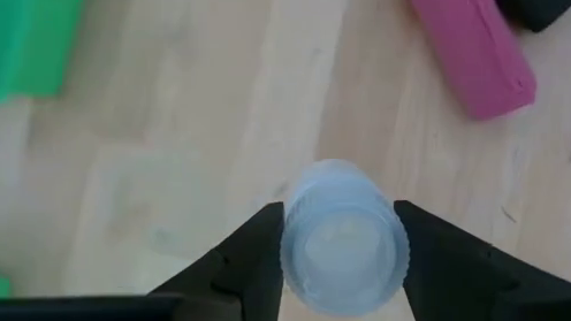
(1) Could you estimate how far the bottle at (343,239) is from the camera?
Solution: About 8 centimetres
(2) what's the real distance the bottle at (343,239) to the surface at (564,20)
Solution: About 25 centimetres
(3) Along the viewing direction, how far away is the surface at (54,258)?
Solution: About 25 centimetres
(4) I'd like the distance from the camera to the surface at (342,20).
Solution: About 24 centimetres
(5) Work out how far the surface at (284,243) is from the camera's viewpoint.
Solution: About 9 centimetres
(6) How distant is the surface at (54,258) from the surface at (17,209)?
Solution: About 4 centimetres
(7) Next, the distance between the surface at (220,121) and the surface at (342,20).
Solution: About 10 centimetres
(8) Estimate the distance between the camera and the surface at (17,209).
Solution: About 25 centimetres
